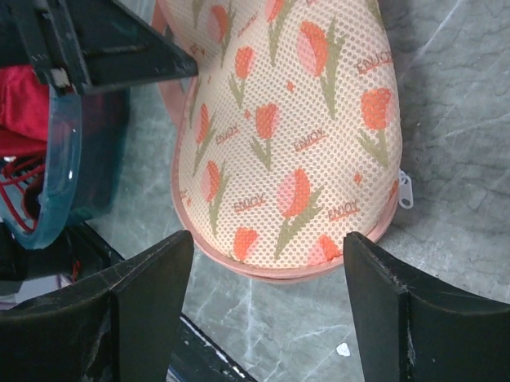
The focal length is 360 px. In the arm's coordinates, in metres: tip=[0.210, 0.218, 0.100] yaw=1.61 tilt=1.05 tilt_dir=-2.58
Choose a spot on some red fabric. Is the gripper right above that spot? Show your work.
Red fabric: at (6, 110)
Going straight down, the gripper lands at: (341, 226)
Gap right in the image ≈ -0.339 m
Gap up in the image ≈ 0.099 m
Image right, in the arm's axes = (cos(yaw), sin(yaw)) = (cos(1.61), sin(1.61)) = (-0.039, 0.999)
Image up, in the arm's axes = (-sin(yaw), cos(yaw)) = (-0.999, -0.039)
Move = gap right · image right + gap up · image up = -0.339 · (-0.039, 0.999) + 0.099 · (-0.999, -0.039) = (-0.086, -0.343) m
Target = tip + move = (0.210, 0.218) + (-0.086, -0.343) = (0.124, -0.125) m
Length of the move = √((-0.086)² + (-0.343)²) = 0.354 m
Lined up (within 0.02 m)? 0.354 ≥ 0.02, so no
